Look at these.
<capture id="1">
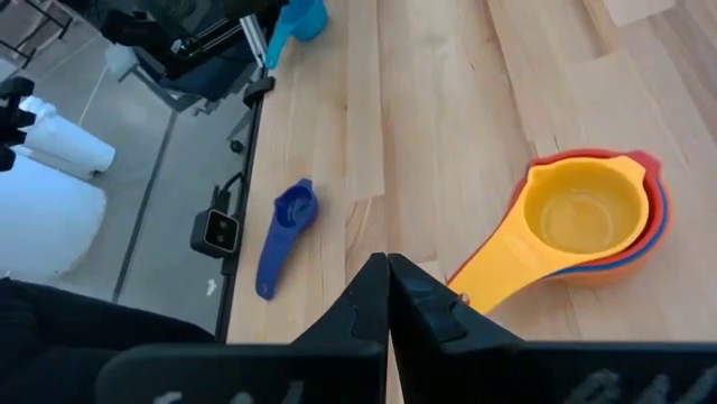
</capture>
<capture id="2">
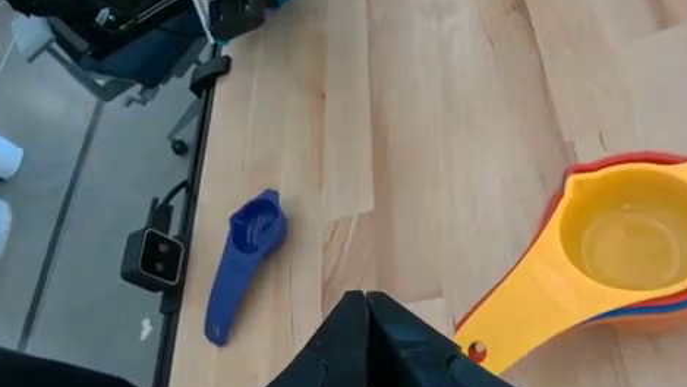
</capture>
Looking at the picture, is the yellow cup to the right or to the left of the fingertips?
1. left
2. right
2
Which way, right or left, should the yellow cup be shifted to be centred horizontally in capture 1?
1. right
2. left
2
